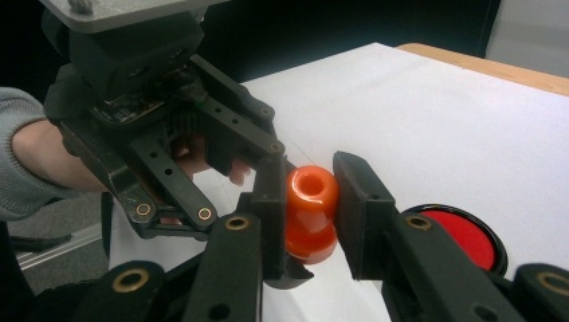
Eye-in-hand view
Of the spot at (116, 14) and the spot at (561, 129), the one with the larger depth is the spot at (561, 129).
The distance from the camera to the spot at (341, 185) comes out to 88 mm.
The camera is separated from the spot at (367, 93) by 410 mm.
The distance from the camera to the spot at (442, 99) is 366 mm.
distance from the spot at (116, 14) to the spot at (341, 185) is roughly 80 mm
